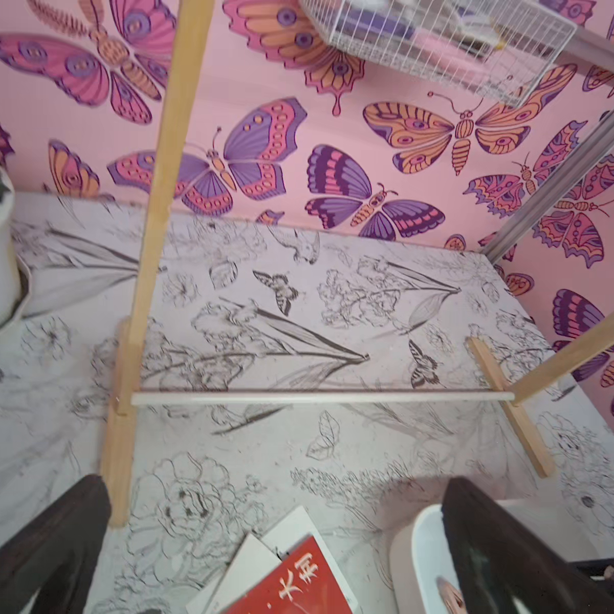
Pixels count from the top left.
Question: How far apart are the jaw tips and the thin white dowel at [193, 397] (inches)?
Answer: 12.6

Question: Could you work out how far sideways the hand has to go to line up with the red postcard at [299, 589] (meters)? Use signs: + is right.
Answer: 0.021

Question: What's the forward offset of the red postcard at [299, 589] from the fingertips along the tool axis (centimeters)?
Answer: 11.7

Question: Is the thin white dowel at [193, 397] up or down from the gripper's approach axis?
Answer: down

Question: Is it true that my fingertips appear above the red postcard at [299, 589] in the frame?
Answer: yes

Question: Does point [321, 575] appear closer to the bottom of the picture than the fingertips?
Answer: yes

